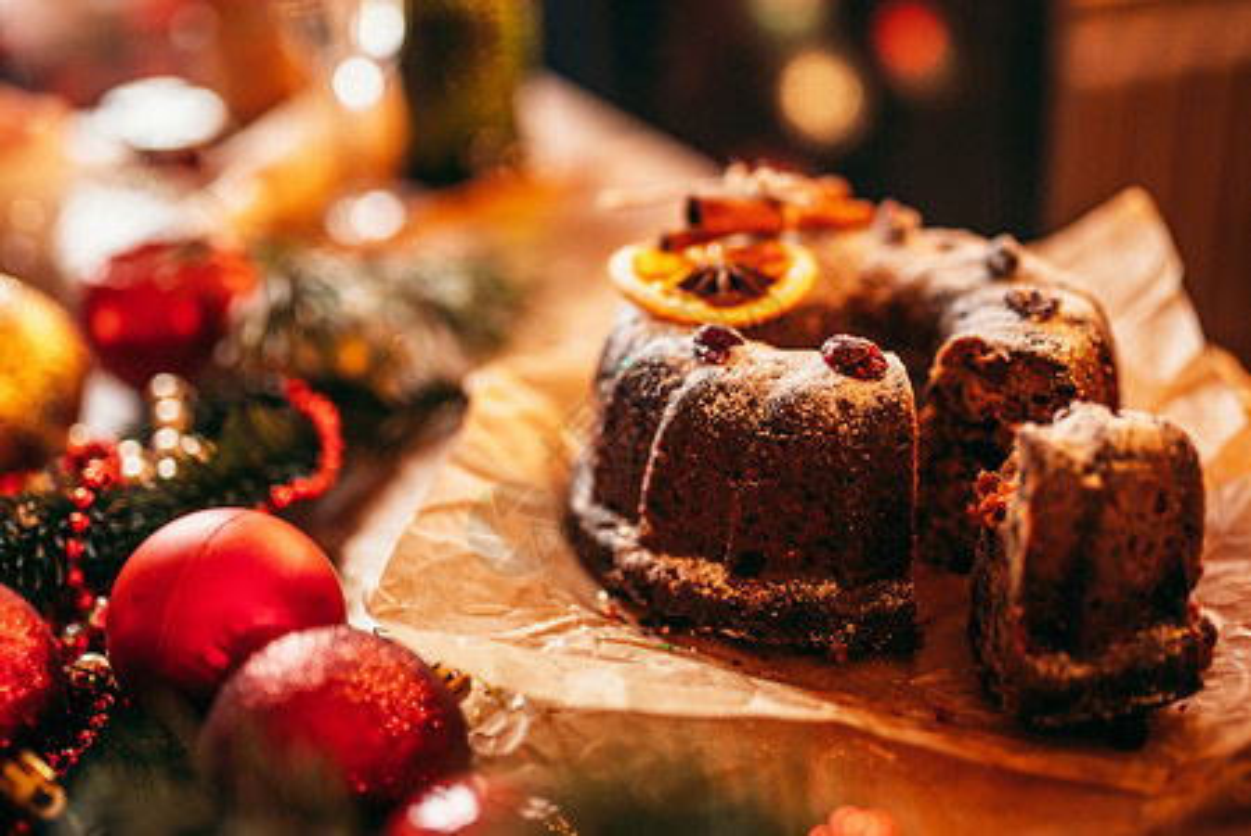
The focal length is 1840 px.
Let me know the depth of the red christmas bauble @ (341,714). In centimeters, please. Approx. 51.5 cm
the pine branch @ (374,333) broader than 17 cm Nope
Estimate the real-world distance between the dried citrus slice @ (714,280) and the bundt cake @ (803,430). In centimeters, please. Approx. 8.9 cm
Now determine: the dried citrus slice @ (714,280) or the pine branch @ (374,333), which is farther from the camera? The pine branch
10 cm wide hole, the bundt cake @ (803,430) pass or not Nope
